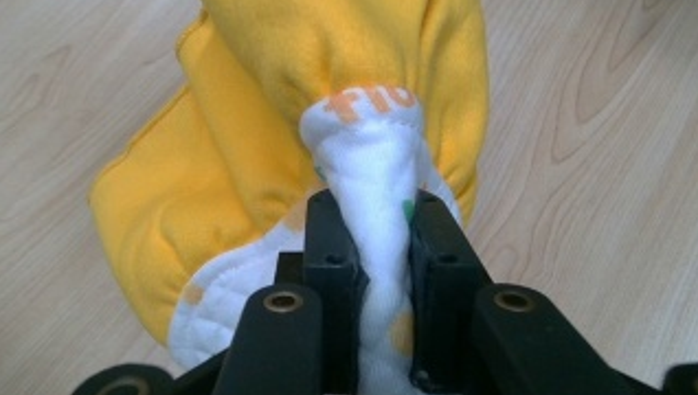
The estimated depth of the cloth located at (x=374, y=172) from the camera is 9cm.
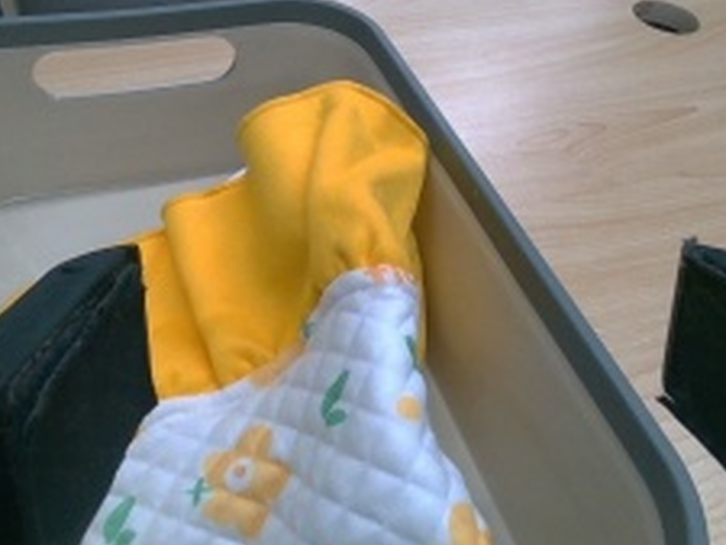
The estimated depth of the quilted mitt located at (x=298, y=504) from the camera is 18cm.
